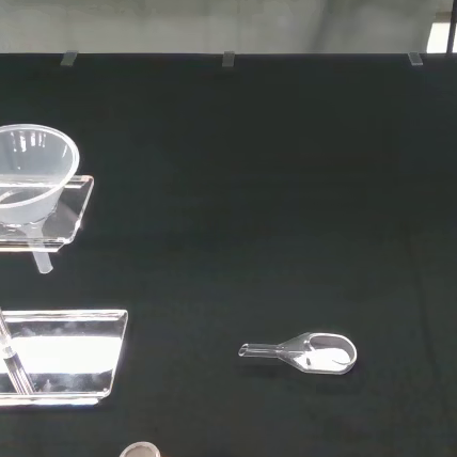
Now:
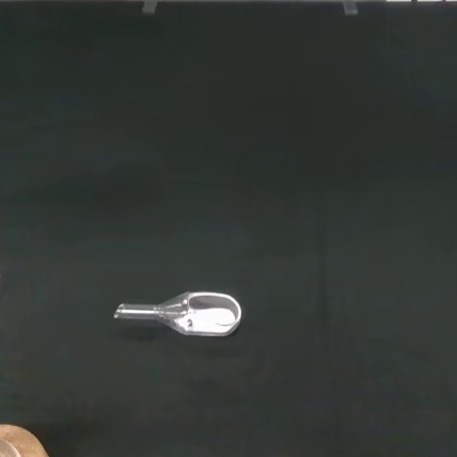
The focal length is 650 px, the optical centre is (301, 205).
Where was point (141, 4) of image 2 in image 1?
[220, 59]
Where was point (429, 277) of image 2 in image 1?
out of view
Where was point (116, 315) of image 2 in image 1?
[241, 354]
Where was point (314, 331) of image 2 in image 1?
[425, 370]
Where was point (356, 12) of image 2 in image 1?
[421, 64]
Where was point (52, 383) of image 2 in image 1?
[190, 418]
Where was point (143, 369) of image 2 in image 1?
[271, 405]
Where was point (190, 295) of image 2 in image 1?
[309, 336]
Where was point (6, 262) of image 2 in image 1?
[128, 303]
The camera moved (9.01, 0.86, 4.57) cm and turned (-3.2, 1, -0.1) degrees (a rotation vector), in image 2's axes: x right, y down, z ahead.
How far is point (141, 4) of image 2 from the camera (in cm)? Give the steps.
Match in image 1: (220, 59)
Lens distortion: small
Without the rotation = (220, 59) rotated by (3.2, -1, 0.1) degrees = (207, 20)
Parallax in x = 207 - 141 = 66 px
Pixels from centre = 207 - 301 = -94 px
Depth = (focal length × move right - pixels from centre × move ahead) / parallax = (650 × 9.01 - (-94) × 4.57) / 66 = (5856.5 - (-429.58)) / 66 = 6286.08 / 66 = 95.2 cm
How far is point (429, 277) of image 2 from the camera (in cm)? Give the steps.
Match in image 1: out of view, so can't triangulate
Depth by eye ≈ 60.0 cm
